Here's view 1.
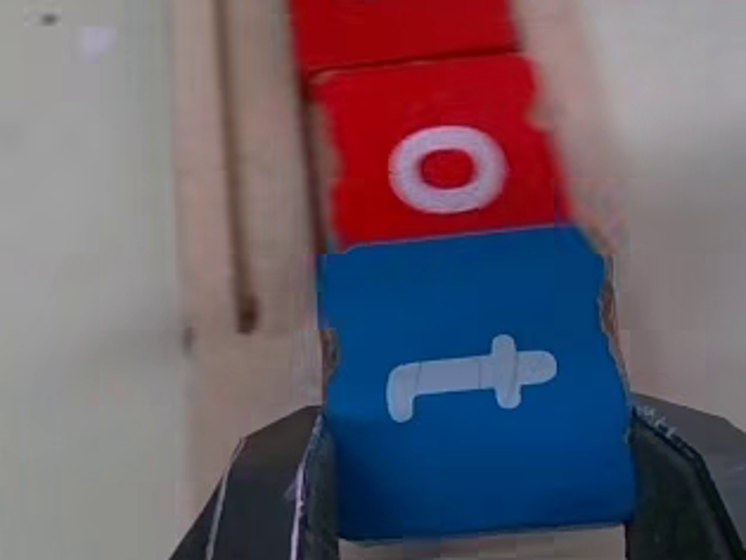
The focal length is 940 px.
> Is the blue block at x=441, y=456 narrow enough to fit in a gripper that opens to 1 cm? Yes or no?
No.
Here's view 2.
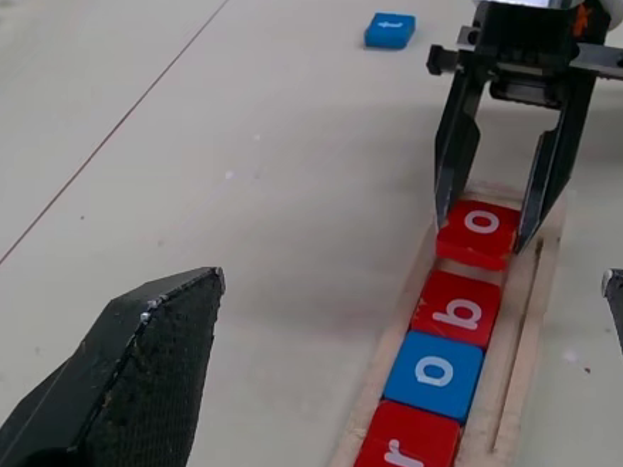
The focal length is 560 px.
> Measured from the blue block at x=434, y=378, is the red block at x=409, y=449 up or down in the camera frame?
Down.
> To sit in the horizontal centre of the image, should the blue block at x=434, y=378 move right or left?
Left.
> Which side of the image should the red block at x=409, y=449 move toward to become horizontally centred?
Left.
